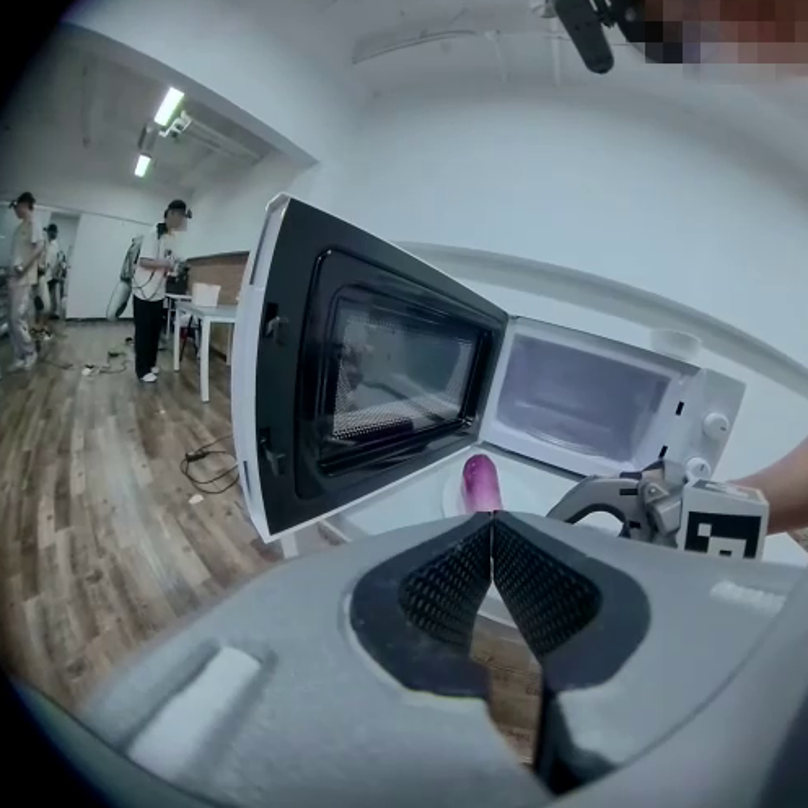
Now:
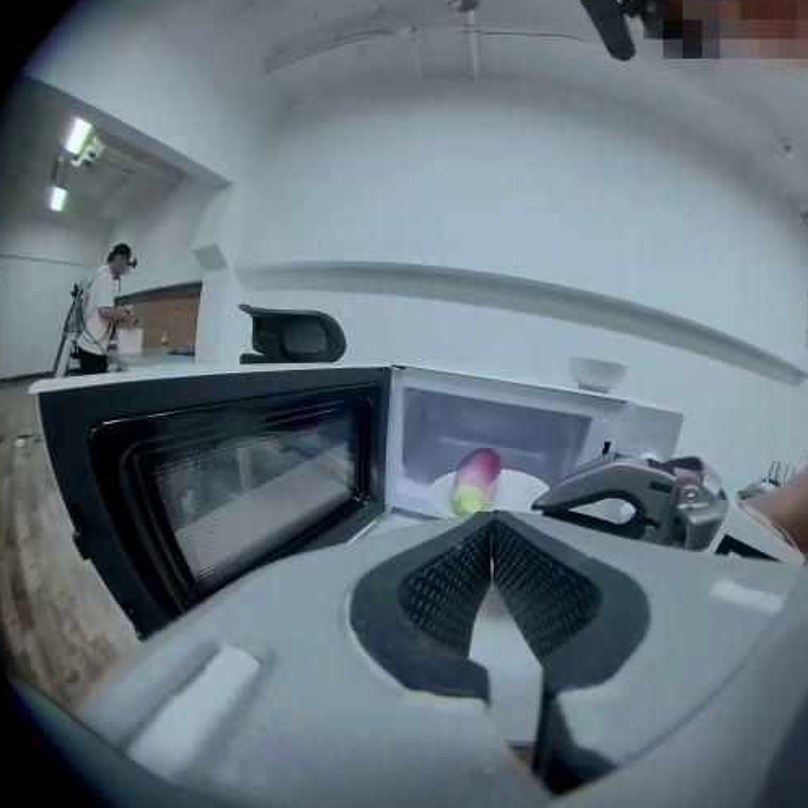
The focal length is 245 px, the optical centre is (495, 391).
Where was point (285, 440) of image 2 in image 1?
[436, 342]
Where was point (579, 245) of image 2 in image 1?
[652, 250]
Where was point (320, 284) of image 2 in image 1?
hidden
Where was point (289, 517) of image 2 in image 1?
[416, 411]
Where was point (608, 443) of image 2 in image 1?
[682, 404]
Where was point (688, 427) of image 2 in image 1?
[740, 447]
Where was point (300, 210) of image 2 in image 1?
[387, 195]
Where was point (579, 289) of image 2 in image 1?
[648, 292]
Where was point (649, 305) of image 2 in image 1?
[715, 316]
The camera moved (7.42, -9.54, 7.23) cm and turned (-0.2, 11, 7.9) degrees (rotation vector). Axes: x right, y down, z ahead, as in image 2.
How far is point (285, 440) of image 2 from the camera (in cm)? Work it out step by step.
Same point in image 1: (436, 342)
Lens distortion: too large to triangulate
Estimated depth ≈ 19.8 cm
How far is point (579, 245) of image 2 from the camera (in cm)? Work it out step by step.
Same point in image 1: (652, 250)
Lens distortion: too large to triangulate
Estimated depth ≈ 123.8 cm
